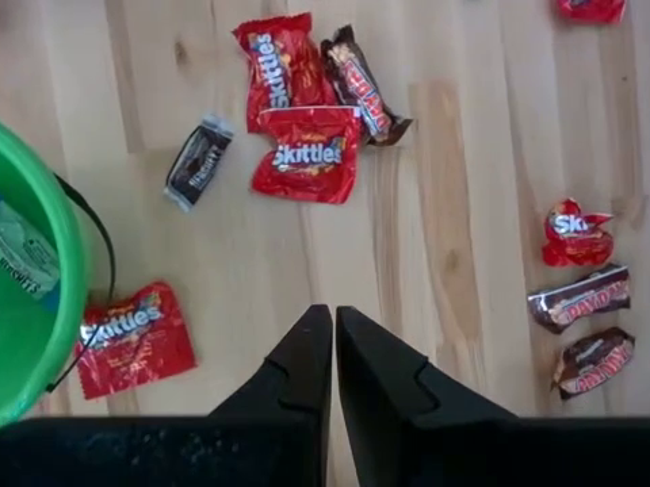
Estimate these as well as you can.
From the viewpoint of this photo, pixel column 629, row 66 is 0.40 metres away.
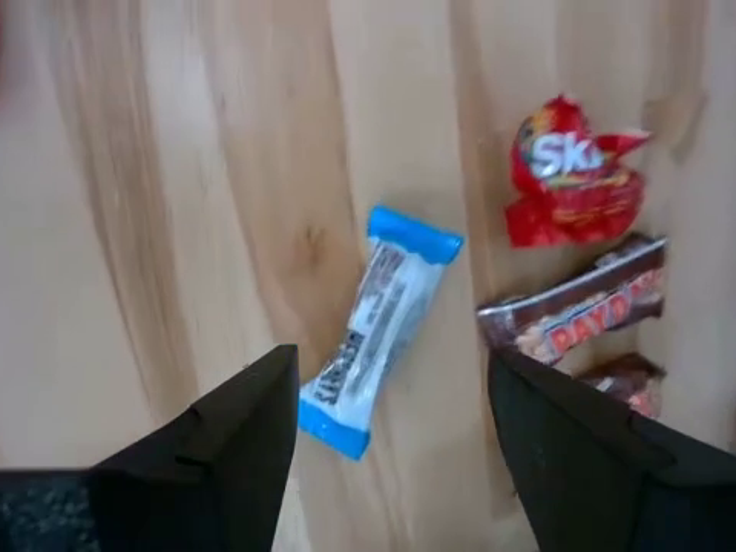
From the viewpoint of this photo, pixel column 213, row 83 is 0.15 metres away.
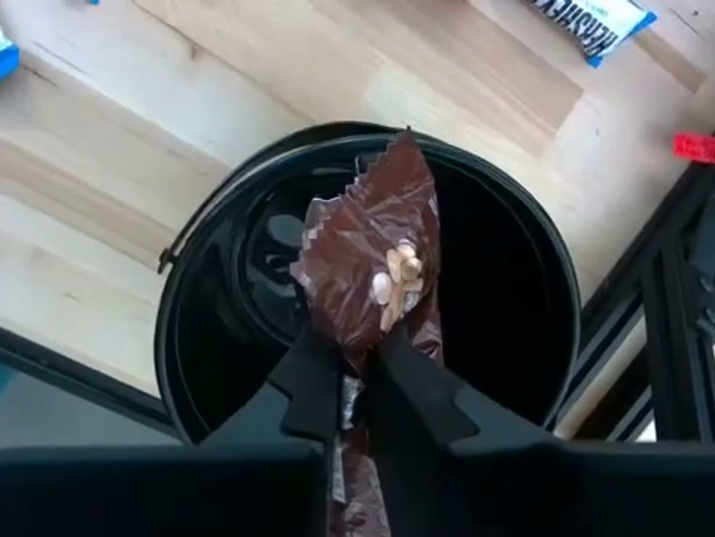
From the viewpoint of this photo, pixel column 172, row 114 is 0.24 metres away.
